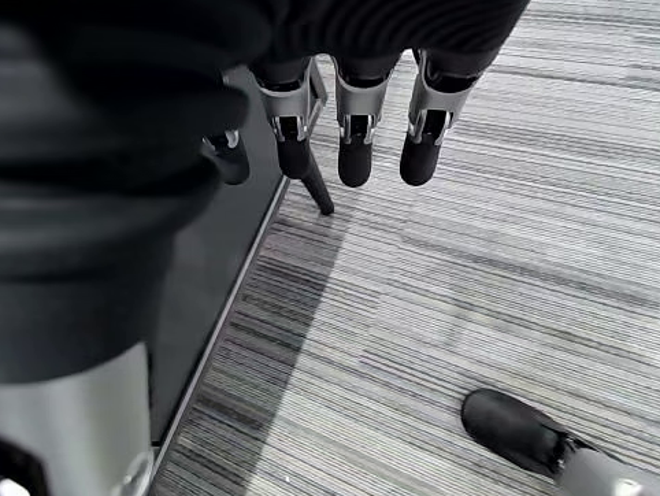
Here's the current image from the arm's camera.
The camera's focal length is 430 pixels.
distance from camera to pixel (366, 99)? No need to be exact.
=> The camera sees pixel (366, 99) at a depth of 143 mm.
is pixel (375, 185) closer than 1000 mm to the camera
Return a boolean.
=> true
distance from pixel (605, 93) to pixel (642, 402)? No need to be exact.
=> A string stretched from pixel (605, 93) to pixel (642, 402) would measure 434 mm.
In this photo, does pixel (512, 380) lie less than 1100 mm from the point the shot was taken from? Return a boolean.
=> true
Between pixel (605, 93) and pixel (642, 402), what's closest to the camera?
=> Of the two, pixel (605, 93) and pixel (642, 402), the one nearest the camera is pixel (642, 402).
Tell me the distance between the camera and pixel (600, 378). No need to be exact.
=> Judging by eye, pixel (600, 378) is 530 mm from the camera.
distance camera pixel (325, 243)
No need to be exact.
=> Along the camera's viewing axis, pixel (325, 243) is 673 mm out.
